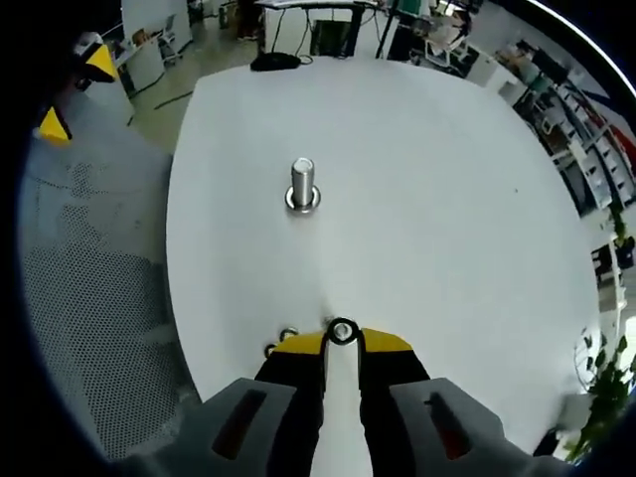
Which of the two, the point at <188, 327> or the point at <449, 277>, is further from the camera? the point at <449, 277>
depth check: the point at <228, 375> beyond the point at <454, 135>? no
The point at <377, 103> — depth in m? about 0.325 m
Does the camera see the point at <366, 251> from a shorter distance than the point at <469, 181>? yes
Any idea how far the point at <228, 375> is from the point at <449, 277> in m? about 0.267 m
